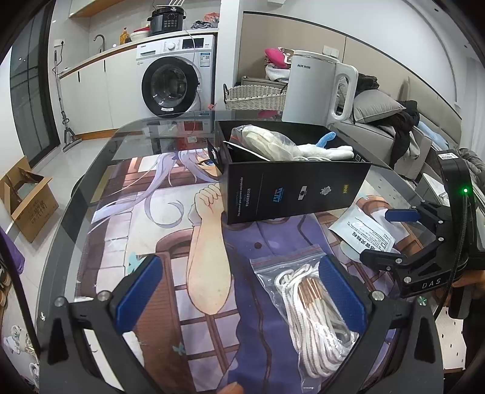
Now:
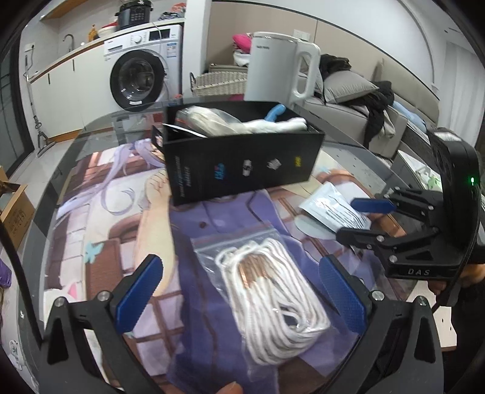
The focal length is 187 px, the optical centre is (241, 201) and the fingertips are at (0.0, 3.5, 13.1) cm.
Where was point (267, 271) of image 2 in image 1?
[321, 293]
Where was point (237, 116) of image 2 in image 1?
[294, 140]
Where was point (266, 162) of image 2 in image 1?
[320, 189]
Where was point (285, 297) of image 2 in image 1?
[335, 316]
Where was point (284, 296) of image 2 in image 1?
[335, 315]
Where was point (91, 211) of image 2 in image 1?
[134, 220]
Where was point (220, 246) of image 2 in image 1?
[277, 268]
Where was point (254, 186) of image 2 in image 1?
[304, 210]
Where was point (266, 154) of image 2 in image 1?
[320, 181]
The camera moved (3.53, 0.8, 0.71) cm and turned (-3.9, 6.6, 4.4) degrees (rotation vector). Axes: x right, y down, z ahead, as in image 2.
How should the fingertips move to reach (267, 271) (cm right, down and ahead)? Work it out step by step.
In image 1: (321, 293)
Lens distortion: too large to triangulate
Estimated depth ≈ 12.9 cm
Right of the camera ≈ 1.9 cm
Down from the camera ≈ 5.1 cm
From the fingertips = (right, down, depth) - fingertips = (1.9, 5.1, 12.9) - (0.0, 3.5, 13.1) = (1.9, 1.6, -0.2) cm
Between the fingers? maybe
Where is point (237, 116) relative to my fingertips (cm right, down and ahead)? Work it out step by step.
In image 1: (294, 140)
Lens distortion: too large to triangulate
Estimated depth ≈ 26.1 cm
Right of the camera ≈ -0.6 cm
Down from the camera ≈ -12.8 cm
From the fingertips = (right, down, depth) - fingertips = (-0.6, -12.8, 26.1) - (0.0, 3.5, 13.1) = (-0.6, -16.3, 13.0) cm
Between the fingers? no
